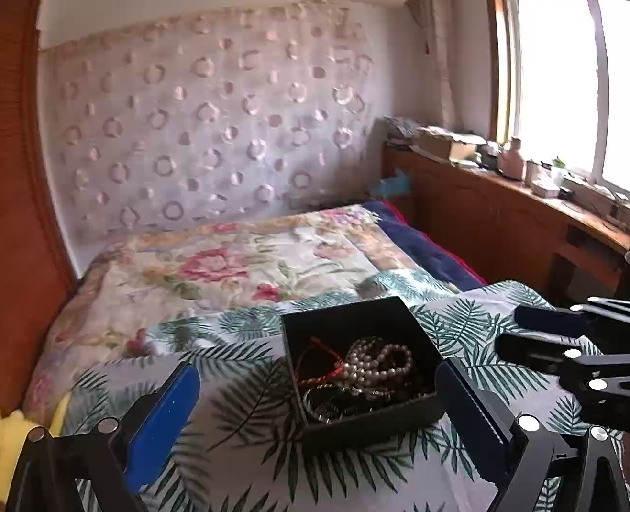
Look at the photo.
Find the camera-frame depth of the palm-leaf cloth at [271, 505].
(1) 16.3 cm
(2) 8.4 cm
1
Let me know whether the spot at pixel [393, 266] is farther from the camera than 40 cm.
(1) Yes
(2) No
1
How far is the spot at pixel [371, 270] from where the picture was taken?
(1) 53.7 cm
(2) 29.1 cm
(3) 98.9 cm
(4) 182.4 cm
3
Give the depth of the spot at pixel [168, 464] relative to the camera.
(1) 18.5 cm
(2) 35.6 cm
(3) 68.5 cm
1
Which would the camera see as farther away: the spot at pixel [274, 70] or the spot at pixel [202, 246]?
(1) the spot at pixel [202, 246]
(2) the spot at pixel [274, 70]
2
